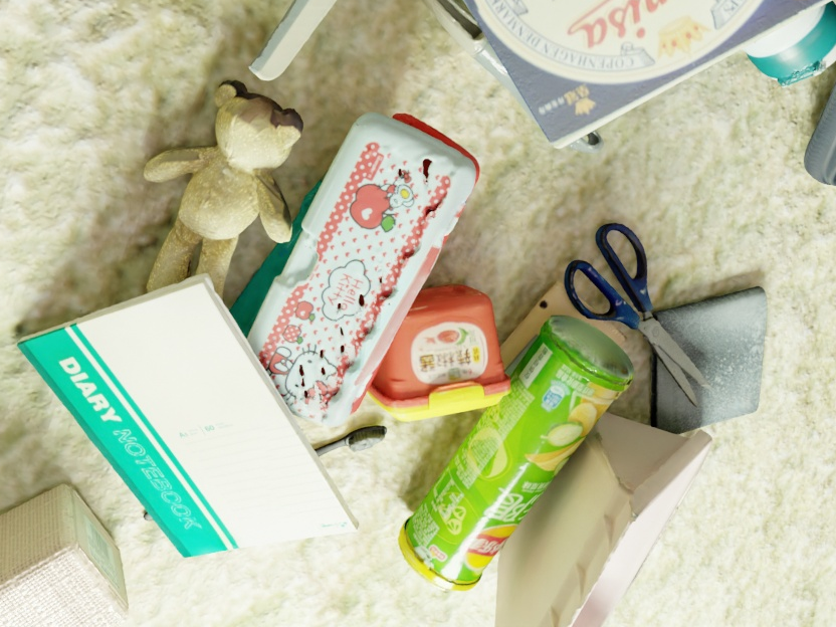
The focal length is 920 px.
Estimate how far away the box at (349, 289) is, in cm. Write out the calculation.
Edges: (428, 127), (283, 400)
Actual size across the view: about 19.2 cm
Size in the image = sqrt((428 - 283)^2 + (400 - 127)^2) = 309 px
Distance from the camera = focal length * actual size / size in the image = 920 * 19.2 / 309 = 57.2 cm
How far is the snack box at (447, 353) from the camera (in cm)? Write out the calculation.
Edges: (367, 388), (509, 388)
Actual size across the view: about 9.9 cm
Size in the image = 509 - 367 = 142 px
Distance from the camera = focal length * actual size / size in the image = 920 * 9.9 / 142 = 64.1 cm
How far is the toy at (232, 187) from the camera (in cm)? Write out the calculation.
Edges: (221, 83), (221, 294)
Actual size across the view: about 13.2 cm
Size in the image = 294 - 83 = 211 px
Distance from the camera = focal length * actual size / size in the image = 920 * 13.2 / 211 = 57.6 cm
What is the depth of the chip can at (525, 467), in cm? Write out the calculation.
Edges: (603, 333), (419, 573)
Actual size across the view: about 22.0 cm
Size in the image = sqrt((603 - 419)^2 + (573 - 333)^2) = 302 px
Distance from the camera = focal length * actual size / size in the image = 920 * 22.0 / 302 = 67.0 cm
